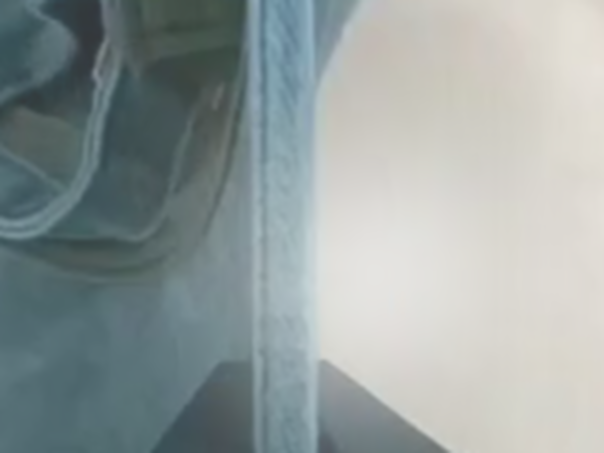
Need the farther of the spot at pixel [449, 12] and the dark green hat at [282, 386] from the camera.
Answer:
The spot at pixel [449, 12]
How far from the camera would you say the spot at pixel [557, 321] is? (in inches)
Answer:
8.1 in
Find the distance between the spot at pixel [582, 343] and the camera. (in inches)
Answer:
8.0 in
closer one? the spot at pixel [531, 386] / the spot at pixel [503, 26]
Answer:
The spot at pixel [531, 386]
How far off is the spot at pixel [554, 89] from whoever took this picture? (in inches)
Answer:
8.8 in
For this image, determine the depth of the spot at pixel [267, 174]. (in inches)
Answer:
3.2 in
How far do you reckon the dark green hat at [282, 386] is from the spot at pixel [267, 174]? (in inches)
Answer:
0.7 in
